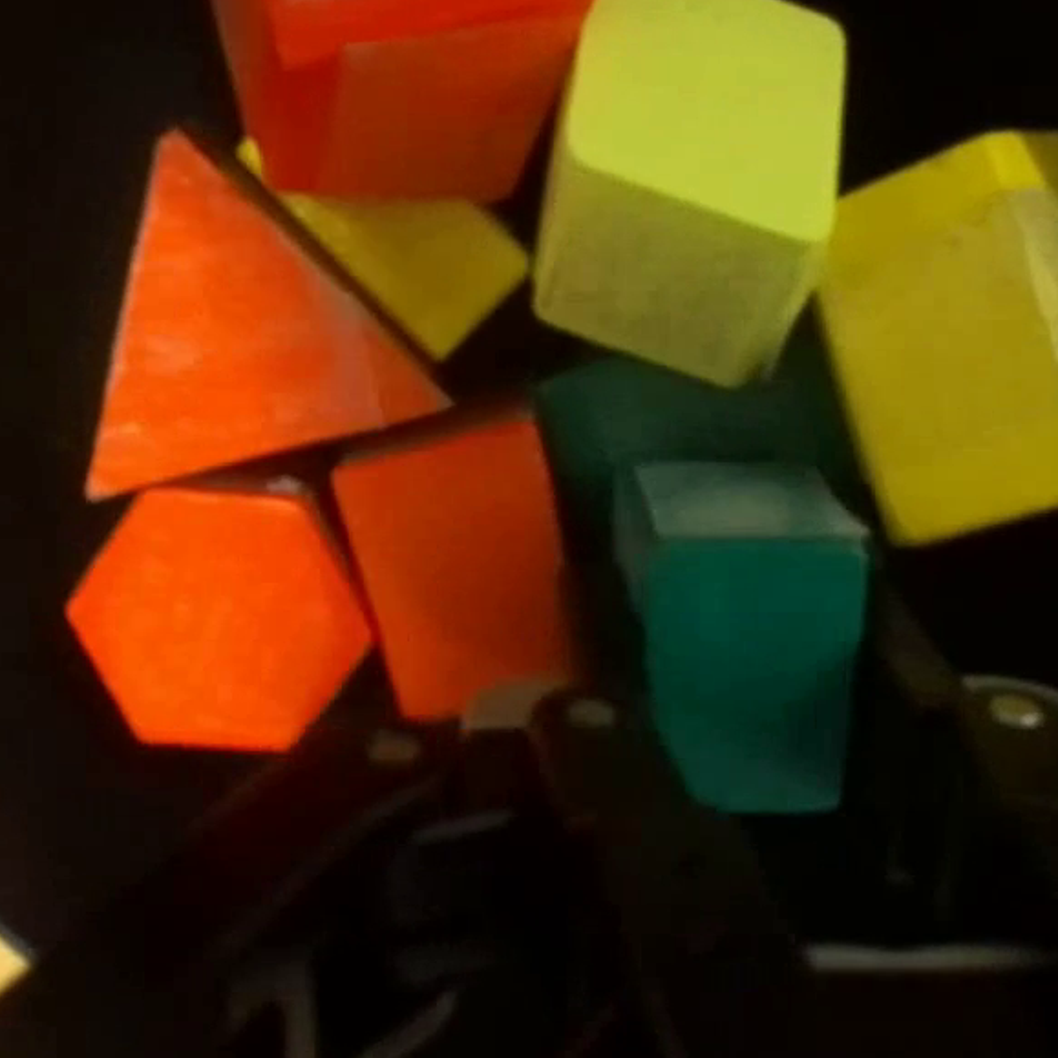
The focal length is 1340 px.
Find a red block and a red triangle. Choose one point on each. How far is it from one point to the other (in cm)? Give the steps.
Red block: pixel (459, 560), depth ≈ 17.0 cm
Red triangle: pixel (249, 329), depth ≈ 16.1 cm
Offset across the image ≈ 3.7 cm
Depth offset = 17.0 - 16.1 = 0.9 cm
Total distance = √(offset across the image² + depth offset²) = √(3.7² + 0.9²) = 3.8 cm
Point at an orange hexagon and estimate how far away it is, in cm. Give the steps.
Position in the image: (222, 622)
Opposite edges: (101, 678), (338, 555)
Span in pixels = √((338 - 101)² + (678 - 555)²) = 267 px
Physical span ≈ 3.6 cm
Distance = focal length × physical span / span in pixels = 1340 × 3.6 / 267 = 18.1 cm
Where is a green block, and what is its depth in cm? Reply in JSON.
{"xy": [757, 658], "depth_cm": 14.5}
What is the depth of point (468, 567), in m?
0.170
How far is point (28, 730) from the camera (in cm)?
17.5
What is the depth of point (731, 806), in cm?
15.1
